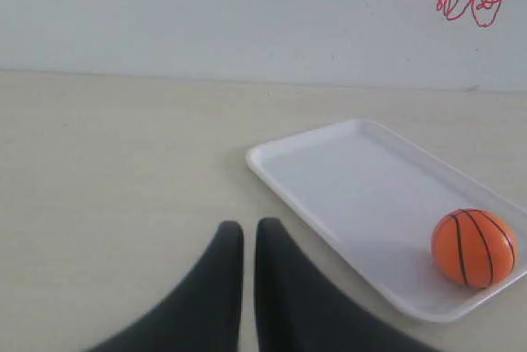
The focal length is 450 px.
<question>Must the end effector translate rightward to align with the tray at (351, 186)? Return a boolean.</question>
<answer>True</answer>
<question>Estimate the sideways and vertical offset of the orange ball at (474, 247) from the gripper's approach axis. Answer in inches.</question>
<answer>You'd move 6.6 in to the right and 4.5 in down.</answer>
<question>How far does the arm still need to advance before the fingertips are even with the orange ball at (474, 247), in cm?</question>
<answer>Approximately 19.2 cm.</answer>
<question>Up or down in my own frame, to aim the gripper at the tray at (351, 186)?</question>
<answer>For pointing at the tray at (351, 186), the required vertical shift in the end effector's frame is down.</answer>
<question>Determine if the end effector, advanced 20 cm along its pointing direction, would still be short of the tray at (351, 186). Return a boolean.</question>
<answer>True</answer>
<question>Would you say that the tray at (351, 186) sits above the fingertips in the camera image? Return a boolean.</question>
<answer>True.</answer>
